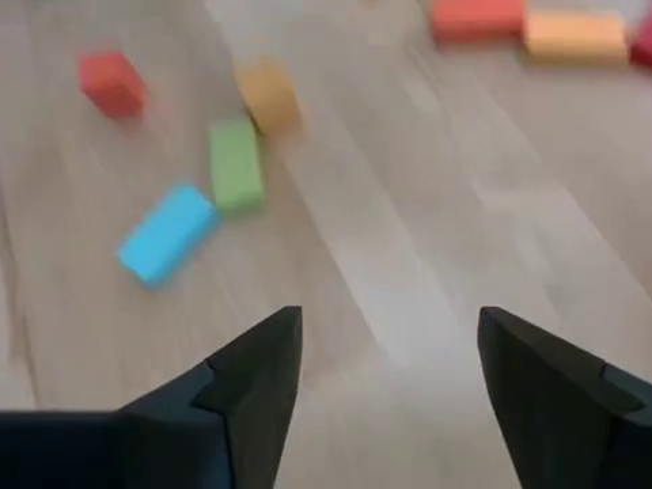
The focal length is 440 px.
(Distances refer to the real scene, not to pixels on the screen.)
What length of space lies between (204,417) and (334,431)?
185mm

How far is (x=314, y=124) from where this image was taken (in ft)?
0.977

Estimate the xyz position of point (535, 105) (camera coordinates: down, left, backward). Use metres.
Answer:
(-0.089, -0.134, -0.275)

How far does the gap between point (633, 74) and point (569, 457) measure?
29.4cm

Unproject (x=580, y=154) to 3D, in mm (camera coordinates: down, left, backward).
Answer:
(-54, -153, -258)

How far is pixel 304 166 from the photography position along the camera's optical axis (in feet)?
0.941

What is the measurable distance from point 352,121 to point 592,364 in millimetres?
246

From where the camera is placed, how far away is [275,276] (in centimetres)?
26.3

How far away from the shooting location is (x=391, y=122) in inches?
11.34

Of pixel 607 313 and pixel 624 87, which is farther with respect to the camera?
pixel 624 87

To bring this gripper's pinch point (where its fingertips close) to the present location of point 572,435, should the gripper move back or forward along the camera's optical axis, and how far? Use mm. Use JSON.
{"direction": "back", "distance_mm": 42}

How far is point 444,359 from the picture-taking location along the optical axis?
229mm

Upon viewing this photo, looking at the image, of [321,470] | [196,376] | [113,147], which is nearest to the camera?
[196,376]

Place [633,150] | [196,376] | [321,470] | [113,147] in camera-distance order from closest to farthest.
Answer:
[196,376] < [321,470] < [633,150] < [113,147]

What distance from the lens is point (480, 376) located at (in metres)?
0.223

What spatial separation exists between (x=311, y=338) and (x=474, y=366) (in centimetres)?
8.8

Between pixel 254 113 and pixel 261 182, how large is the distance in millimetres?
46

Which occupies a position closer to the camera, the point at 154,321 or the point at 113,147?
the point at 154,321

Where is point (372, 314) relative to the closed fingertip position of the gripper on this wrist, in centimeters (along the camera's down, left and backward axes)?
(2.0, -1.0, -13.6)

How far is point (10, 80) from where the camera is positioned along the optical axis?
0.362 meters

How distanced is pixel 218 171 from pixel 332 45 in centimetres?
12.9

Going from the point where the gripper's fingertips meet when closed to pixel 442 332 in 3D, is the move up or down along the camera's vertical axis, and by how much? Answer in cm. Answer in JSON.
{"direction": "down", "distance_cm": 2.8}

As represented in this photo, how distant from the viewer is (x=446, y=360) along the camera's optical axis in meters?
0.229

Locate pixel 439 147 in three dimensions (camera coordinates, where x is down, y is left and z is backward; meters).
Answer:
(-0.061, -0.071, -0.275)

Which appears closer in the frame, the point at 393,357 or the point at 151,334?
the point at 393,357

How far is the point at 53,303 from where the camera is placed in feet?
0.922

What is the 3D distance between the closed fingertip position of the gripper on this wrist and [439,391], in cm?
13.5
